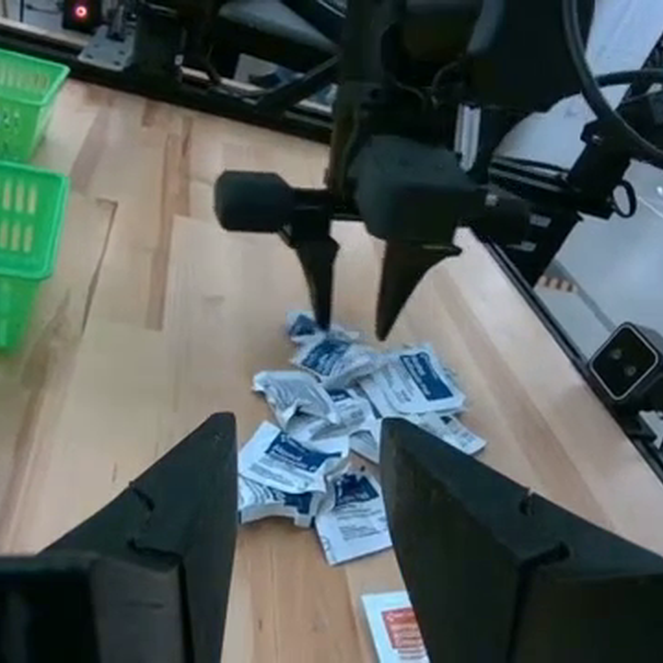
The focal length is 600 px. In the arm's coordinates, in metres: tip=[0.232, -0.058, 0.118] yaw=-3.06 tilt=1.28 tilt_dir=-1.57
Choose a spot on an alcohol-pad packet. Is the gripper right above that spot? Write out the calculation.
Alcohol-pad packet: at (266, 503)
Going straight down, the gripper lands: below the image
Offset right in the image ~ 0.030 m
Offset up in the image ~ 0.095 m
Image right, in the arm's axes = (cos(yaw), sin(yaw)) = (cos(-3.06), sin(-3.06)) = (-0.997, -0.082)
Image up, in the arm's axes = (-sin(yaw), cos(yaw)) = (0.082, -0.997)
Move = offset right * image right + offset up * image up = 0.030 * (-0.997, -0.082) + 0.095 * (0.082, -0.997) = (-0.022, -0.097) m
New position = tip + move = (0.232, -0.058) + (-0.022, -0.097) = (0.210, -0.155) m
Length of the move = sqrt((-0.022)**2 + (-0.097)**2) = 0.099 m
Lined up (within 0.02 m)? 0.099 >= 0.02, so no
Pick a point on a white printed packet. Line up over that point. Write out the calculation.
White printed packet: at (286, 463)
Going straight down, the gripper lands: below the image
Offset right in the image ~ 0.041 m
Offset up in the image ~ 0.123 m
Image right, in the arm's axes = (cos(yaw), sin(yaw)) = (cos(-3.06), sin(-3.06)) = (-0.997, -0.082)
Image up, in the arm's axes = (-sin(yaw), cos(yaw)) = (0.082, -0.997)
Move = offset right * image right + offset up * image up = 0.041 * (-0.997, -0.082) + 0.123 * (0.082, -0.997) = (-0.031, -0.126) m
New position = tip + move = (0.232, -0.058) + (-0.031, -0.126) = (0.201, -0.184) m
Length of the move = sqrt((-0.031)**2 + (-0.126)**2) = 0.130 m
Lined up already (within 0.02 m)? 0.130 >= 0.02, so no
